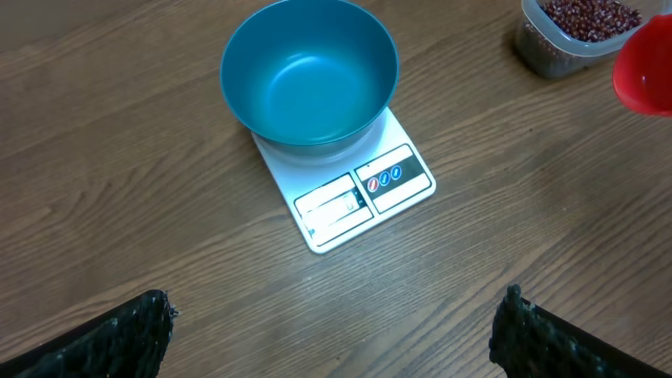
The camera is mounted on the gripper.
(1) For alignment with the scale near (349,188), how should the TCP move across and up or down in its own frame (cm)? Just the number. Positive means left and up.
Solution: [-1.3, -8.7]
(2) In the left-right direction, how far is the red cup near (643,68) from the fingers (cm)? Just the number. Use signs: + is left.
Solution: -21.4
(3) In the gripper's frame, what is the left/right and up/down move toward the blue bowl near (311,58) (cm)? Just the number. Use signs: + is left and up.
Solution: [2.9, 3.6]
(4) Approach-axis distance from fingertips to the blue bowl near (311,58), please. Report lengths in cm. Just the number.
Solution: 34.7
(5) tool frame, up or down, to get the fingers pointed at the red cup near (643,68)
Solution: up
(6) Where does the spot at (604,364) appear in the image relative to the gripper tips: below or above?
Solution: Below.
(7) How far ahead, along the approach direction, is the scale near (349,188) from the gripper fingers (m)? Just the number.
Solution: 0.257
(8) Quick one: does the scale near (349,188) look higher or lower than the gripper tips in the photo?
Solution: Higher.
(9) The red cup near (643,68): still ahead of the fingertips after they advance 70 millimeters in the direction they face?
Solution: Yes.
